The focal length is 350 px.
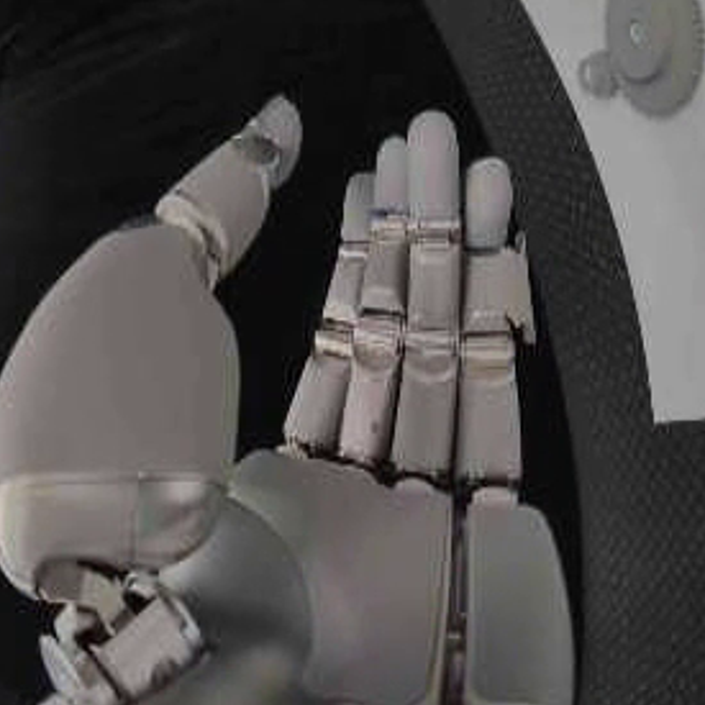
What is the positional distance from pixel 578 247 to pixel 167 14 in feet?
4.154

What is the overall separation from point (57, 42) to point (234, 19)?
3.078 ft

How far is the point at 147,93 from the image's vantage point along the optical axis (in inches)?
29.60

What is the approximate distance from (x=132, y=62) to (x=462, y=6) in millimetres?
1049

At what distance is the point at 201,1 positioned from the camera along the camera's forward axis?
79.9 cm

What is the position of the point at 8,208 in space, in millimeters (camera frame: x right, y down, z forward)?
(-1119, -325, 723)

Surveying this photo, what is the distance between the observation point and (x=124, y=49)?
2.595ft

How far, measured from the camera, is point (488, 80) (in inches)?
11.74

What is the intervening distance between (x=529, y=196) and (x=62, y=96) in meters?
1.403

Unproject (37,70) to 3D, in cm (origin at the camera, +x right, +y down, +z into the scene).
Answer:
(-129.5, -90.3, 82.6)

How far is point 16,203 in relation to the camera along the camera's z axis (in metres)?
0.723

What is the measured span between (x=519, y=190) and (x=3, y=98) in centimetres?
190.7

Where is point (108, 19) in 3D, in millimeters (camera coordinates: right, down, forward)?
(-895, -1000, 828)

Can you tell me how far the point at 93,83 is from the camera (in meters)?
0.779

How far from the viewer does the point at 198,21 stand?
78.5cm

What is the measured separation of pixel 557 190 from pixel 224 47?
3.017ft

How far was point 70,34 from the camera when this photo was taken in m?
0.839

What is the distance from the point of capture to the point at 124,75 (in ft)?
2.530
